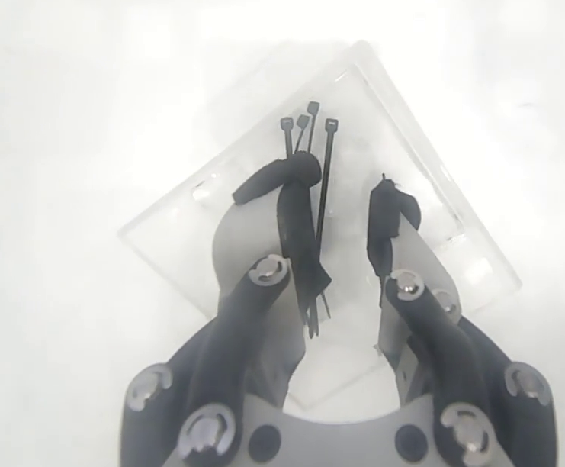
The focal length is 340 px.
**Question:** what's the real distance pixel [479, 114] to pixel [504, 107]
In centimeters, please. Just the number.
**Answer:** 1.0

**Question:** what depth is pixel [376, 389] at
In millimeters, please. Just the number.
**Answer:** 185

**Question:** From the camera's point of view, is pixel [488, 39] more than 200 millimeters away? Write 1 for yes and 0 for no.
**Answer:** 0

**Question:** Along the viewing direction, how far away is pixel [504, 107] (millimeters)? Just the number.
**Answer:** 117

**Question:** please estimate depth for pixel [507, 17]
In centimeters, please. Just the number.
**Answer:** 10.5

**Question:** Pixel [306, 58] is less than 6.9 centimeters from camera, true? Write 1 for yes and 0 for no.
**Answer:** 0

